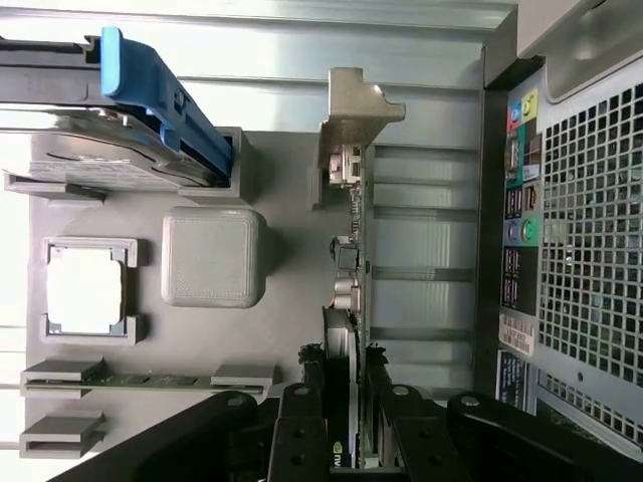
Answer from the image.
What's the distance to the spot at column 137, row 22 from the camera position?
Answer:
Its depth is about 10.0 inches.
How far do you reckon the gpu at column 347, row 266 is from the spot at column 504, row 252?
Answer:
approx 5.0 inches
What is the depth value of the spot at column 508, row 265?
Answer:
It's roughly 9.1 inches from the lens.
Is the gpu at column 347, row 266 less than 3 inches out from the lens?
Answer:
no
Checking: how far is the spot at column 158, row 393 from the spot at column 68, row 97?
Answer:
approx 7.9 inches
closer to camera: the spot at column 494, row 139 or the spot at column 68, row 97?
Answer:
The spot at column 68, row 97, by the look of it.
